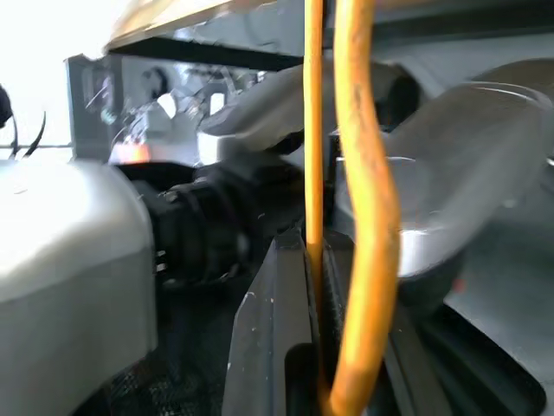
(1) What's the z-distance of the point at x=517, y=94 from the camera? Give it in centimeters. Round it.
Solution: Approximately 25 cm.
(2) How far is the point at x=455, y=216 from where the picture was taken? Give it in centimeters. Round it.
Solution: Approximately 20 cm.
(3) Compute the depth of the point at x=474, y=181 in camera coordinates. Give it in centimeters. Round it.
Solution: Approximately 21 cm.
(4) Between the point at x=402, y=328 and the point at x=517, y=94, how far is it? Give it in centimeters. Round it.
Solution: Approximately 27 cm.
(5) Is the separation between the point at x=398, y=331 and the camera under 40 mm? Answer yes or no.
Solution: No.
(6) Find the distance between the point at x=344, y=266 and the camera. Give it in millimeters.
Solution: Approximately 72 mm.
